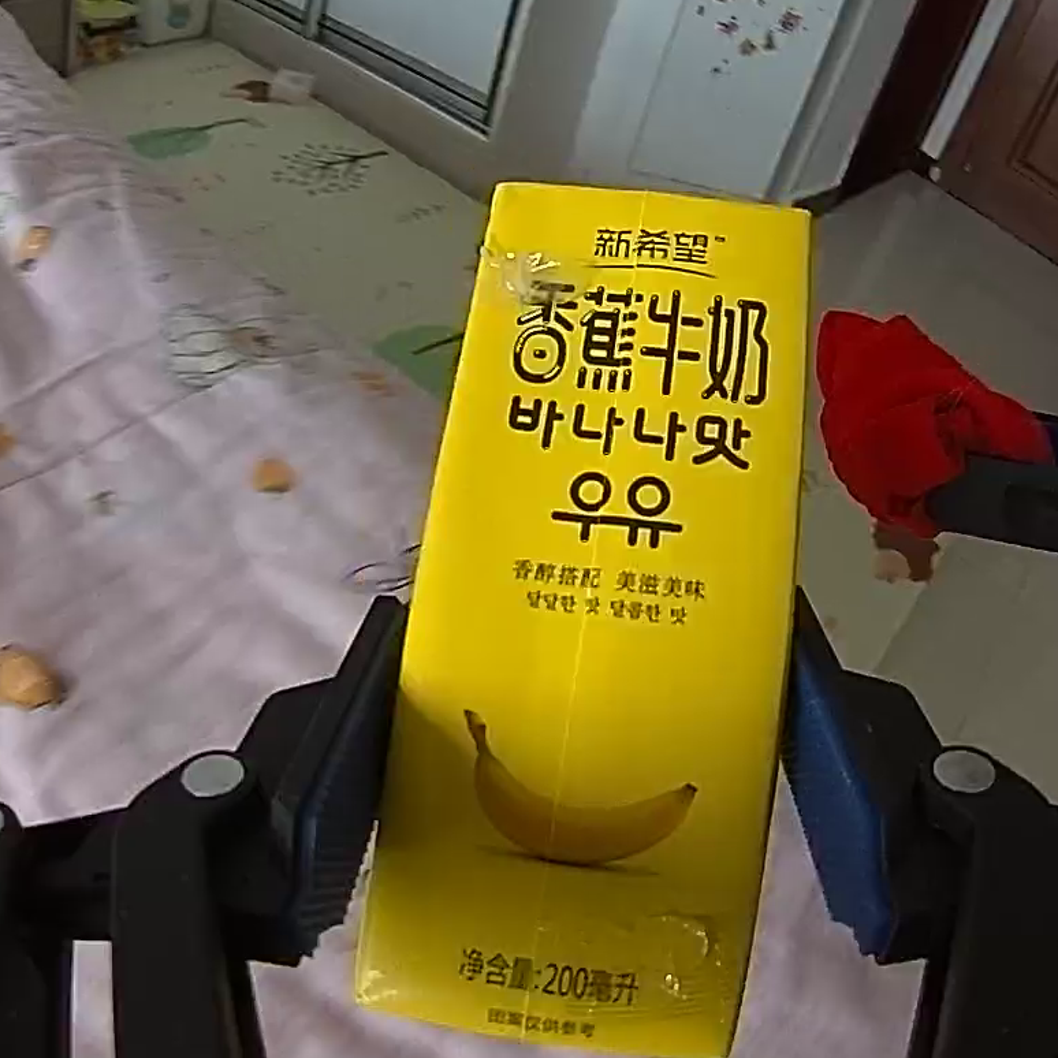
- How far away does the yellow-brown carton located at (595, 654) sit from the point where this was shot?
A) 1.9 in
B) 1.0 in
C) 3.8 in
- C
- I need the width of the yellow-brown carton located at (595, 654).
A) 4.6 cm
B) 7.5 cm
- A
